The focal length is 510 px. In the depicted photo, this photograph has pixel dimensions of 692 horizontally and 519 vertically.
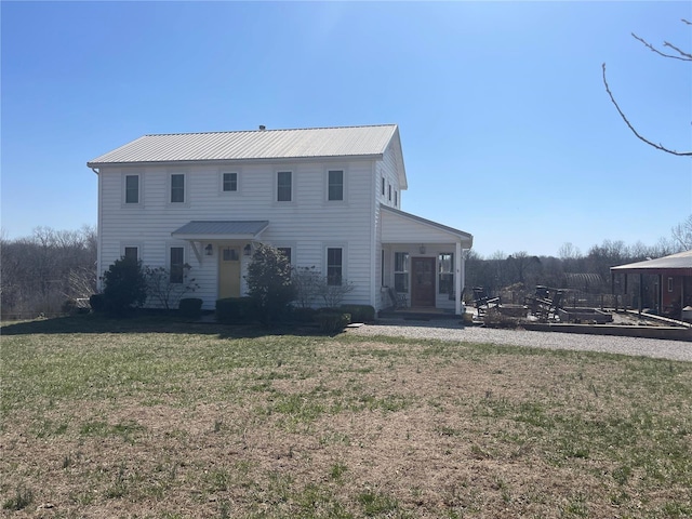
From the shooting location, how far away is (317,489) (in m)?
4.14

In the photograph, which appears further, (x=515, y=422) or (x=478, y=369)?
(x=478, y=369)

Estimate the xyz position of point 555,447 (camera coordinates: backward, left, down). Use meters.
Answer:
(-5.14, -2.12, 1.90)

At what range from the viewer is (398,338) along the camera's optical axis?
12789 mm

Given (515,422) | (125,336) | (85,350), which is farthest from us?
(125,336)

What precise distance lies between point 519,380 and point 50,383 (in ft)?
24.1

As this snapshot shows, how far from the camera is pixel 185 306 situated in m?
17.5

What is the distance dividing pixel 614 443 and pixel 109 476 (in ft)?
16.0

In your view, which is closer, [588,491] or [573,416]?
[588,491]

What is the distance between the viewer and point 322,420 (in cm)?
594

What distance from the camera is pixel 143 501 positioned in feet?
12.8

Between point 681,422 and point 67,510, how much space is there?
646 centimetres

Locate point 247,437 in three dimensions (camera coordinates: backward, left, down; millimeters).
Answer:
(-5344, 1044, 1877)

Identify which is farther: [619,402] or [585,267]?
[585,267]

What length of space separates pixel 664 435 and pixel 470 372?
11.5 feet

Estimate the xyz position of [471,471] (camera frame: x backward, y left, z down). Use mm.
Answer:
(-4504, -1121, 1890)

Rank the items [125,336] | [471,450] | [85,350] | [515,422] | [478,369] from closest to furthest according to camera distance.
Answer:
[471,450] → [515,422] → [478,369] → [85,350] → [125,336]

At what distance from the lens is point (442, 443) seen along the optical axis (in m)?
5.20

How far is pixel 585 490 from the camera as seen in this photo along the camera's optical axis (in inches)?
163

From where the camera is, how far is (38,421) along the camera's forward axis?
5.83m

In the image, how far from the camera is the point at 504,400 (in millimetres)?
6879

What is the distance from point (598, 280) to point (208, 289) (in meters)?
21.4

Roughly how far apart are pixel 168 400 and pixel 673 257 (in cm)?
2308
